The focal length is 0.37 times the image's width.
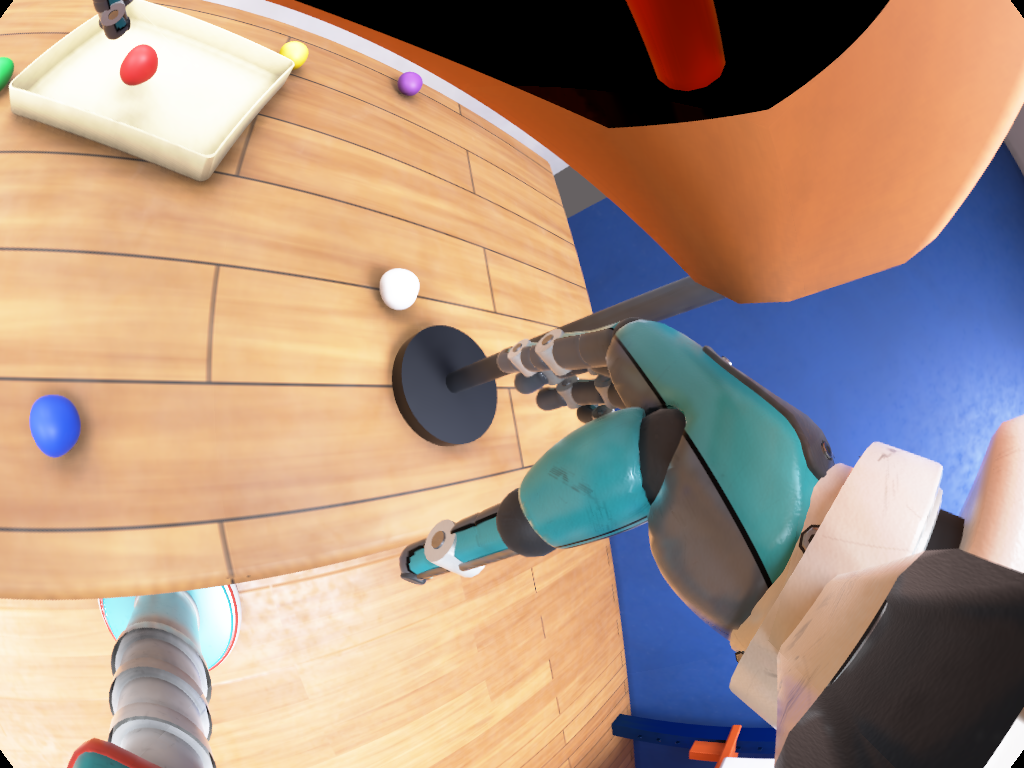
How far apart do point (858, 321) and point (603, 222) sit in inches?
62.89

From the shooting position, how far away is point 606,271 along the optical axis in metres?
2.190

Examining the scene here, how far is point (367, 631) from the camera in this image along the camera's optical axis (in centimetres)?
97.4

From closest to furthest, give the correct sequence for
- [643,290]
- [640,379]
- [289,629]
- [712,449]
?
1. [712,449]
2. [640,379]
3. [289,629]
4. [643,290]

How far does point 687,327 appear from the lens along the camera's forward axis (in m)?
1.865

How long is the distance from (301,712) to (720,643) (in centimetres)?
210.2

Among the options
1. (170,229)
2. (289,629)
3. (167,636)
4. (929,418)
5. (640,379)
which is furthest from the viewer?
(929,418)

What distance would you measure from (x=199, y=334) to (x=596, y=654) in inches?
92.68

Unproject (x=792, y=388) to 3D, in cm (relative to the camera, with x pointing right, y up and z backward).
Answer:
(136.0, -2.2, -149.1)

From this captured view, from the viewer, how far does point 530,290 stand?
1.842ft

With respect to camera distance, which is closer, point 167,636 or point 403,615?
point 167,636

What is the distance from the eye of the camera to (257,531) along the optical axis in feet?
0.716

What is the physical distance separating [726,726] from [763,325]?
249.3cm

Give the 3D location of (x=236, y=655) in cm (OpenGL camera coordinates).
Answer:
(-75.6, -74.5, -65.2)

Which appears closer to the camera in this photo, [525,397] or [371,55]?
[525,397]

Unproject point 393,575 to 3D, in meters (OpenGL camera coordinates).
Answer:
(-0.395, -0.638, -1.112)

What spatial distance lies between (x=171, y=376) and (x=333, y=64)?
474mm

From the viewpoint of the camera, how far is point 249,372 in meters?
0.244

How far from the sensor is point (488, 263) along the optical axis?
0.501 m

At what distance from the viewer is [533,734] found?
4.197ft

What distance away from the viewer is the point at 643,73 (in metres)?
0.068

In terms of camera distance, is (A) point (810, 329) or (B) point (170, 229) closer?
(B) point (170, 229)

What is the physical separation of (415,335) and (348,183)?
0.639ft
